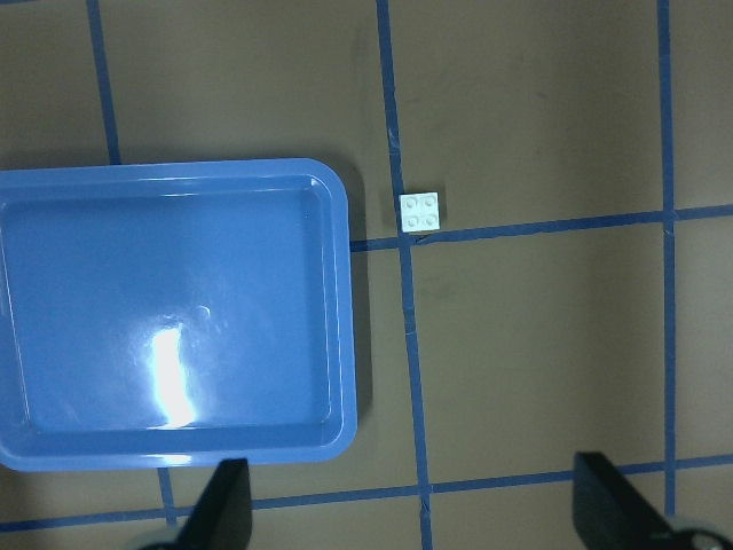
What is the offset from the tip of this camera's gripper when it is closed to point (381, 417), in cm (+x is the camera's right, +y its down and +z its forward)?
(0.1, 7.6, 34.0)

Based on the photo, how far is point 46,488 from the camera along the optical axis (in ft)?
1.673

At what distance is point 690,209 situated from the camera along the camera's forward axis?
0.475 meters

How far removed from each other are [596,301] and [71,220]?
47.7 cm

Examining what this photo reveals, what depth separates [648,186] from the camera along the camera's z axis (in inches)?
18.57

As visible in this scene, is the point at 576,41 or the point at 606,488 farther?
the point at 576,41

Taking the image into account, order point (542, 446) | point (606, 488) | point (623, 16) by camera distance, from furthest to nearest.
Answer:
point (542, 446) > point (623, 16) > point (606, 488)

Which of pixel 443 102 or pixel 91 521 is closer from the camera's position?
pixel 443 102

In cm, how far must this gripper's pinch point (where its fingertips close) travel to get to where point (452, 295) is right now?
33.3

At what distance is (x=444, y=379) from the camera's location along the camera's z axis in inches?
19.52

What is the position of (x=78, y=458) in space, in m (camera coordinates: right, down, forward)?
(-0.259, 0.164, 0.473)

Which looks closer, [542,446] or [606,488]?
[606,488]

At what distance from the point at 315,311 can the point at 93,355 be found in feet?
0.687

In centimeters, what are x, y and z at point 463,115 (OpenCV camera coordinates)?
(8.2, -13.9, 46.2)

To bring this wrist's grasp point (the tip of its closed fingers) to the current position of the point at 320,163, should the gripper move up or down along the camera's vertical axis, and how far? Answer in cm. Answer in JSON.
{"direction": "up", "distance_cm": 14.9}

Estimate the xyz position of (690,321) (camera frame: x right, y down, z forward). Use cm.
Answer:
(29.6, 4.3, 49.0)

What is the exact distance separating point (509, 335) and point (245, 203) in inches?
10.49

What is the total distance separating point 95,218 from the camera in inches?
18.58

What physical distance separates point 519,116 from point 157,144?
31.5cm

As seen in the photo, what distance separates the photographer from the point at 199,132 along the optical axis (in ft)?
1.517

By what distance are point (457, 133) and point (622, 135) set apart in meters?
0.145

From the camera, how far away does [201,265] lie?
47.9 centimetres

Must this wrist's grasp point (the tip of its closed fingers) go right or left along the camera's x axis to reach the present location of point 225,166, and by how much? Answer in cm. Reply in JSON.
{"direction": "left", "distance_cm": 13.0}

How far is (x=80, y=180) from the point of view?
0.438 m

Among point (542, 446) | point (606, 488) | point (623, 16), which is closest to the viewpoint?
point (606, 488)

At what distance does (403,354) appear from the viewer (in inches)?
19.37

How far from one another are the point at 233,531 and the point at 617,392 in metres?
0.459
